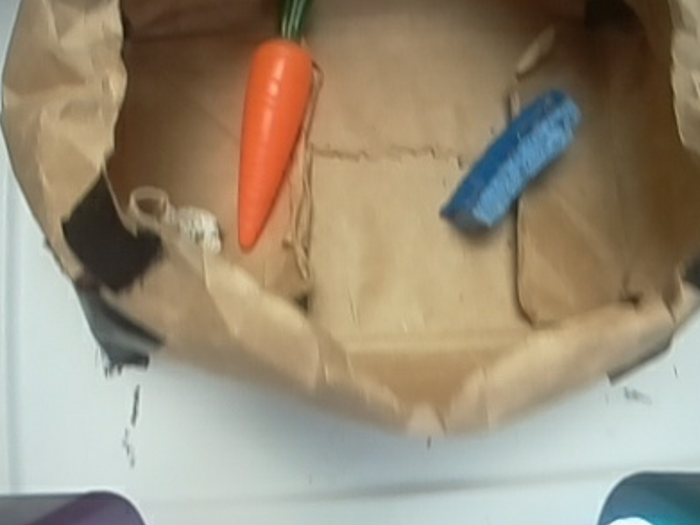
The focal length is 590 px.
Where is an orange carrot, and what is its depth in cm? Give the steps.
Location: (278, 97)
Edge pixels: (244, 108), (304, 117)
Apparent span = sqrt((304 - 244)^2 + (117 - 108)^2) = 61 px
Physical span ≈ 2.8 cm
Depth = focal length * physical span / apparent span = 590 * 2.8 / 61 = 27.1 cm
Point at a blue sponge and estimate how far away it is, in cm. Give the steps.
Location: (539, 133)
Edge pixels: (455, 225), (571, 100)
Apparent span = sqrt((571 - 455)^2 + (225 - 100)^2) = 171 px
Physical span ≈ 7.5 cm
Depth = focal length * physical span / apparent span = 590 * 7.5 / 171 = 25.9 cm
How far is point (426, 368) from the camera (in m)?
0.272
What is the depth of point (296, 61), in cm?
26.8
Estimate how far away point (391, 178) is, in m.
0.290
